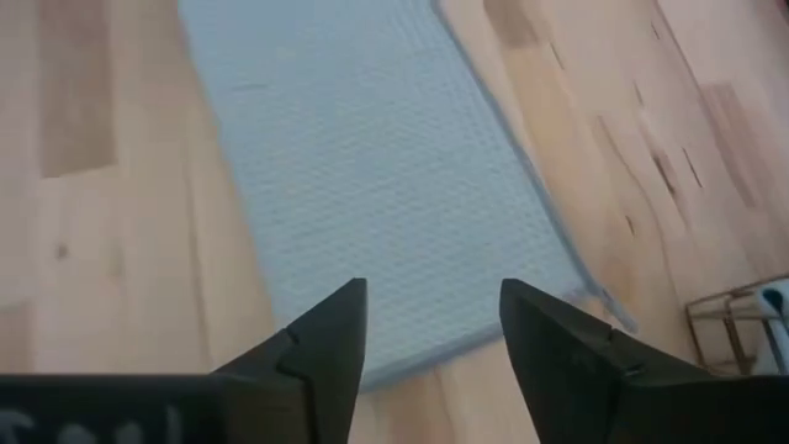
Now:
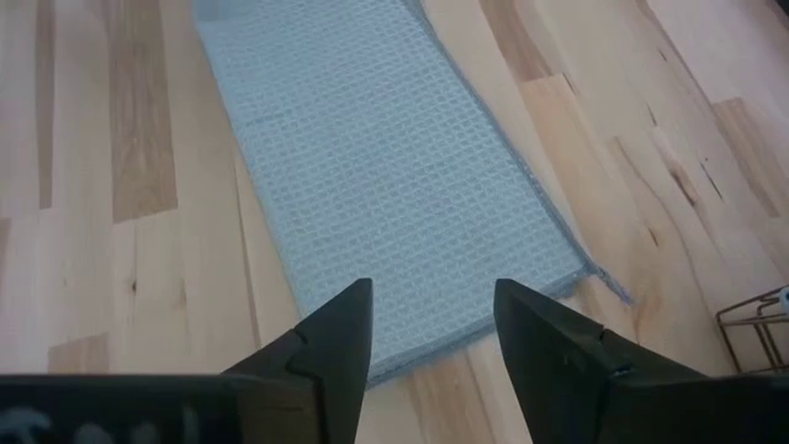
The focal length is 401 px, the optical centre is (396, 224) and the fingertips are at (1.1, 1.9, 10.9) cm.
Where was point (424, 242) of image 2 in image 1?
[415, 244]
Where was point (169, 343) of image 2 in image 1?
[99, 317]
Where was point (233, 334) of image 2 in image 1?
[174, 315]
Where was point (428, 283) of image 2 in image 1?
[415, 289]
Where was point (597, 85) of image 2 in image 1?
[585, 59]
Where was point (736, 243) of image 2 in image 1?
[712, 236]
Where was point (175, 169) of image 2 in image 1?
[118, 124]
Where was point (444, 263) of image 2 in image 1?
[434, 269]
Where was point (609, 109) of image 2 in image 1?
[595, 85]
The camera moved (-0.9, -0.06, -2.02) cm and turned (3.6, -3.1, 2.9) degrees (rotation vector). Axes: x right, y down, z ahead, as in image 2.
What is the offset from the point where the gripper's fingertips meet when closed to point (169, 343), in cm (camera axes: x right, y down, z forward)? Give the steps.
Same point in image 1: (99, 317)
Lens distortion: small
Without the rotation = (99, 317) rotated by (-3.6, 3.1, -2.9) degrees = (132, 354)
Disparity in x = 132 - 169 = -37 px
Pixels from centre = 132 - 396 = -264 px
Depth = (focal length × move right - pixels from centre × move ahead) / disparity = (401 × (-0.9) - (-264) × (-2.02)) / (-37) = (-360.9 - 533.28) / (-37) = -894.18 / (-37) = 24.2 cm
Right of the camera ≈ -13.9 cm
Down from the camera ≈ 7.3 cm
Offset = (right, down, depth) - fingertips = (-13.9, 7.3, 24.2) - (1.1, 1.9, 10.9) = (-15.0, 5.4, 13.3) cm
Between the fingers? no
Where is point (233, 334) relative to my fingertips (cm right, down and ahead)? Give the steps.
Same point in image 1: (174, 315)
Lens distortion: small
Without the rotation = (174, 315) rotated by (-3.6, 3.1, -2.9) degrees = (203, 350)
Disparity in x = 203 - 233 = -30 px
Pixels from centre = 203 - 396 = -193 px
Depth = (focal length × move right - pixels from centre × move ahead) / disparity = (401 × (-0.9) - (-193) × (-2.02)) / (-30) = (-360.9 - 389.86) / (-30) = -750.76 / (-30) = 25.0 cm
Right of the camera = (x - centre x) × depth / focal length = (233 - 396) × 25.0 / 401 = -10.2 cm
Down from the camera = (y - centre y) × depth / focal length = (334 - 224) × 25.0 / 401 = 6.9 cm
Offset = (right, down, depth) - fingertips = (-10.2, 6.9, 25.0) - (1.1, 1.9, 10.9) = (-11.3, 5.0, 14.1) cm
Between the fingers? no
